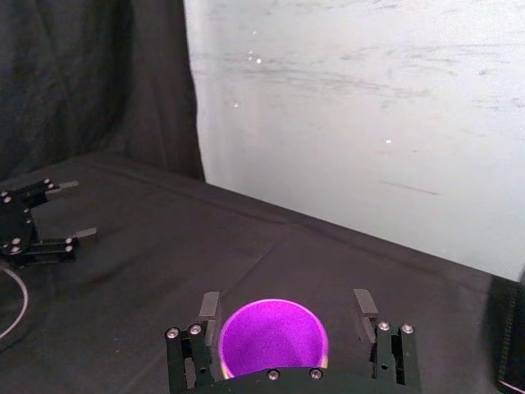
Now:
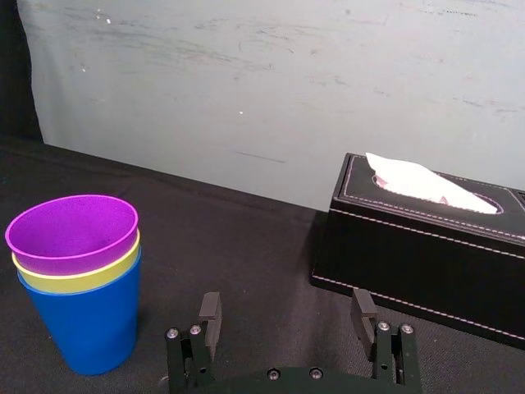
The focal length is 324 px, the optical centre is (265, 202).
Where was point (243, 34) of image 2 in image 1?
[394, 61]
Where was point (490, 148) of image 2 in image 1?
out of view
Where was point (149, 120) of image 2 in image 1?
[292, 148]
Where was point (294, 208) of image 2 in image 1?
[462, 271]
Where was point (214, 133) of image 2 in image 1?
[357, 161]
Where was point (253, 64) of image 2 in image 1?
[405, 91]
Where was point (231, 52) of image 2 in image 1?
[380, 80]
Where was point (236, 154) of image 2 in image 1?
[381, 183]
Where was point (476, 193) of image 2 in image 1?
out of view
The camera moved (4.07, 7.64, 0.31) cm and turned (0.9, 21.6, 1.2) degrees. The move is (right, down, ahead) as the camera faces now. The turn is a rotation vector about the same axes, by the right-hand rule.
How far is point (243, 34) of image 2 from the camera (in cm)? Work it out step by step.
Match in image 1: (394, 61)
Lens distortion: small
Corrected for the turn = (394, 61) rotated by (-0.9, -21.6, -1.2) degrees = (263, 75)
Disparity in y = 75 - 34 = 41 px
Pixels from centre = 75 - 202 = -127 px
Depth = (focal length · move down - pixels from centre · move ahead) / disparity = (324 · 7.64 - (-127) · 0.31) / 41 = (2475.36 - (-39.37)) / 41 = 2514.73 / 41 = 61.3 cm
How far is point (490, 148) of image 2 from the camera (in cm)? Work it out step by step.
Match in image 1: out of view, so can't triangulate
Estimated depth ≈ 56.8 cm
